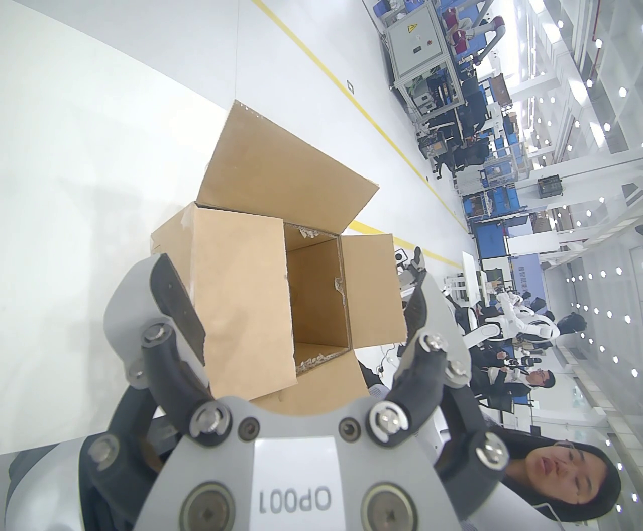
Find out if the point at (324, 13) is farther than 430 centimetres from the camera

No

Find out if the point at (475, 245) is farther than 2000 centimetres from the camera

No

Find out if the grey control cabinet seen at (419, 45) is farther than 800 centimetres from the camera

No

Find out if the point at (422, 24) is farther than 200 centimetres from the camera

Yes

